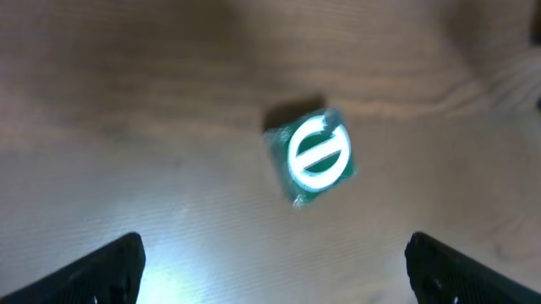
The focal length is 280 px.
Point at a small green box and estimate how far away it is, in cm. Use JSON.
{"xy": [308, 143], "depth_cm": 21.8}
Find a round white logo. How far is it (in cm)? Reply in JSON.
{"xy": [314, 181], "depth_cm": 22.1}
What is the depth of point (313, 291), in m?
0.25
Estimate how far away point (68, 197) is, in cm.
17.3
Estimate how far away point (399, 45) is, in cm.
29.0
